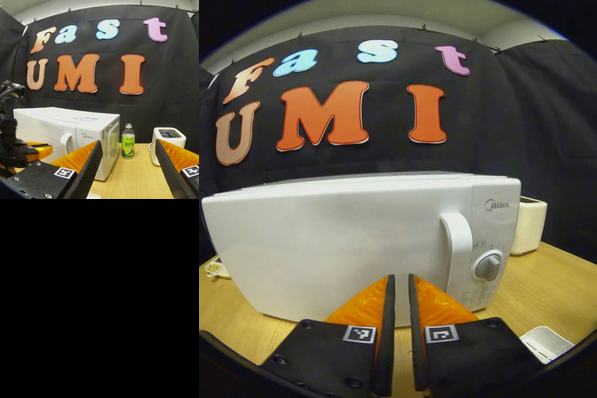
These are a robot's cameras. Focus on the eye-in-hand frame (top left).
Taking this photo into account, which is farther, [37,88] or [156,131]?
[37,88]

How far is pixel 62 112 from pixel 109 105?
1.090 feet

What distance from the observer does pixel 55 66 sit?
33.67 inches

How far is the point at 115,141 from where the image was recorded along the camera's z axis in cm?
48.0

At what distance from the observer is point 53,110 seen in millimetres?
541

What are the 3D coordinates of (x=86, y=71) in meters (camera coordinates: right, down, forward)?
(-0.093, -0.212, 0.791)

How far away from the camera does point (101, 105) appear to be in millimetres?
772

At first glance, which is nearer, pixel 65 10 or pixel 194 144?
pixel 194 144

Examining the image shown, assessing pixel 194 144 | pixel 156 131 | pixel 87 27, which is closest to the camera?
pixel 156 131

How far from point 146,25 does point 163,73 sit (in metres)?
0.457

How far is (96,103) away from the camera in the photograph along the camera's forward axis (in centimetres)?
77.9

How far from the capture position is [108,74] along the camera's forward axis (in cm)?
75.5

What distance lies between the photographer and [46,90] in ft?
2.889

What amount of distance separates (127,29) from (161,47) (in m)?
0.297

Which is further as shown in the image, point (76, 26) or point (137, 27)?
point (76, 26)

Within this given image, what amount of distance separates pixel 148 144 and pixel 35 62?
116.0 cm

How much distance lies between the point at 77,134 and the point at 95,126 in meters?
0.059

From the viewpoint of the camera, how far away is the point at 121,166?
457 millimetres

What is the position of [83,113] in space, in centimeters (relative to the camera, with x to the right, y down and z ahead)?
(-7.3, 7.5, 53.8)

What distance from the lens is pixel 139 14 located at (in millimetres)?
690

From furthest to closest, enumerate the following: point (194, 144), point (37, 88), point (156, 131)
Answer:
point (37, 88) > point (194, 144) > point (156, 131)

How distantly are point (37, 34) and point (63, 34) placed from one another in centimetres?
35.5

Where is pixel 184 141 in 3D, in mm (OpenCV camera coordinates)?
(315, 203, 352)
